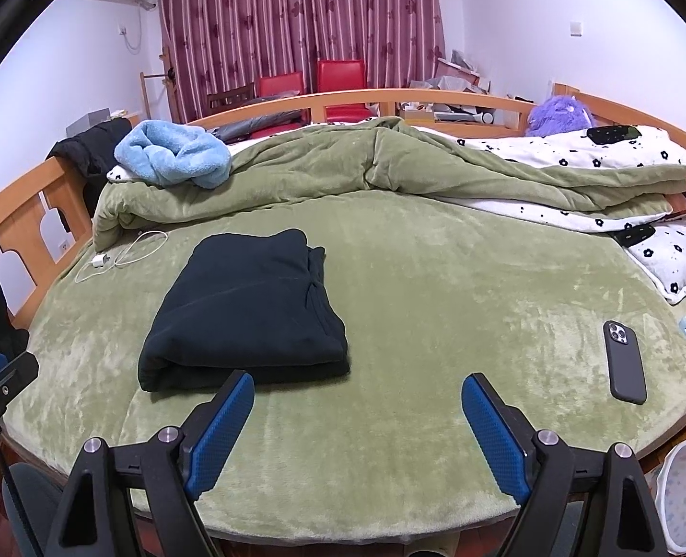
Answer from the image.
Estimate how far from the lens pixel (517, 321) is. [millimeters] It's about 370 millimeters away.
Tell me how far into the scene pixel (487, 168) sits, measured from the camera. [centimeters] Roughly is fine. Around 67 centimeters.
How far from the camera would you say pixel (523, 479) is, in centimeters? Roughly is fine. That's 5 centimeters.
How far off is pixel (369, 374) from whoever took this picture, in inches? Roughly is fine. Estimated at 13 inches.
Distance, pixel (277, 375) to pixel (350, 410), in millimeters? 98 millimeters
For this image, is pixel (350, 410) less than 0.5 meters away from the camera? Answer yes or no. Yes.
